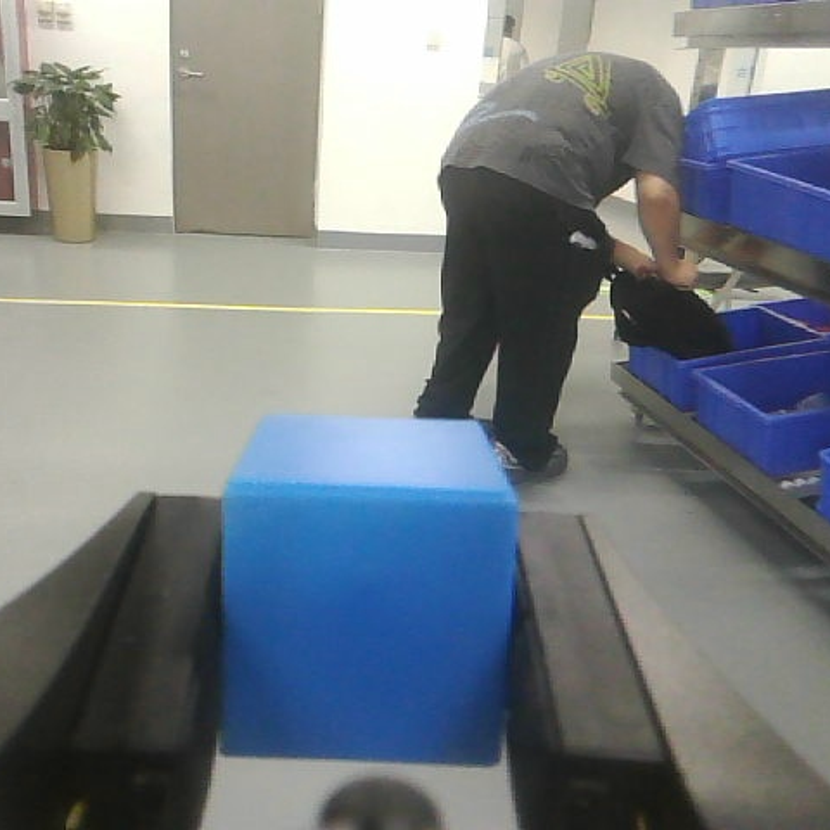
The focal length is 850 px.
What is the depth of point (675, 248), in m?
2.083
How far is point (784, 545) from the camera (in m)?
2.121
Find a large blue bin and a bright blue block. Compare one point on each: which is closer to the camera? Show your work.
Large blue bin: at (810, 396), depth ≈ 215.1 cm
Bright blue block: at (372, 526), depth ≈ 9.5 cm
Depths: 9.5 < 215.1
Closer to the camera: bright blue block
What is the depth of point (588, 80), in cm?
196.5
